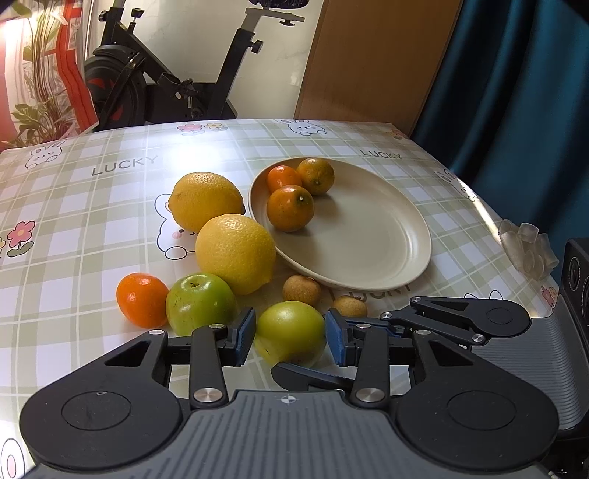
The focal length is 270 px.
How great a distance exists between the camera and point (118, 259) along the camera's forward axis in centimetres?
19.6

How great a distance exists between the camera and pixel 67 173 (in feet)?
0.831

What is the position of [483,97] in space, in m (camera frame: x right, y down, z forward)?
(0.418, -0.327, 0.427)

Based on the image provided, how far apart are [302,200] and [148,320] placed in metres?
0.151

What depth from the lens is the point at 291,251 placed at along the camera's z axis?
0.238 m

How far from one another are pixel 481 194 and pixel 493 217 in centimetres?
10.8

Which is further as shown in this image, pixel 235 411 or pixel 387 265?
pixel 387 265

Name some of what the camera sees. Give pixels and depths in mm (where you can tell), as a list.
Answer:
- small green apple [291,332]: 131 mm
- exercise bike [166,92]
- cream plate [368,251]: 258 mm

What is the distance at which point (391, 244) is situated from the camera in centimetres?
27.0

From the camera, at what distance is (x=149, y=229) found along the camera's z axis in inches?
8.88

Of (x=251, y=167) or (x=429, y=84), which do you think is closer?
(x=251, y=167)

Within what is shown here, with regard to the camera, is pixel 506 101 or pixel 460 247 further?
pixel 506 101

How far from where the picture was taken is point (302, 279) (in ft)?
0.640

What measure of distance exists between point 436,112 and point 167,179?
607mm

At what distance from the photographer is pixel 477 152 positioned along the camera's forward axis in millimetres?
496

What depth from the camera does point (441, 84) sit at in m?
0.499

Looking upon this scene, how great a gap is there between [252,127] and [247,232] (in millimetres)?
295

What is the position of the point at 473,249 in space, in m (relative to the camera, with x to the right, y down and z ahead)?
(0.238, 0.003, 0.304)
